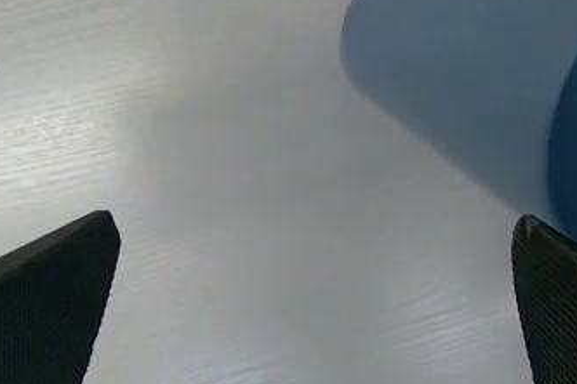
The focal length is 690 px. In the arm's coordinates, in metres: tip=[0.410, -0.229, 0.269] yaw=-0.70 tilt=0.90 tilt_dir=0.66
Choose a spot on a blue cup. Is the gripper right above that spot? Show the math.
Blue cup: at (489, 54)
Going straight down, the gripper lands at: (222, 172)
Gap right in the image: about 0.058 m
Gap up in the image: about 0.042 m
Image right, in the arm's axes = (cos(yaw), sin(yaw)) = (cos(-0.70), sin(-0.70)) = (0.765, -0.644)
Image up, in the arm's axes = (-sin(yaw), cos(yaw)) = (0.644, 0.765)
Move = gap right * image right + gap up * image up = 0.058 * (0.765, -0.644) + 0.042 * (0.644, 0.765) = (0.071, -0.005) m
New position = tip + move = (0.410, -0.229) + (0.071, -0.005) = (0.481, -0.234) m
Distance to move = sqrt(0.071^2 + (-0.005)^2) = 0.071 m
Lined up (within 0.02 m)? 0.071 >= 0.02, so no
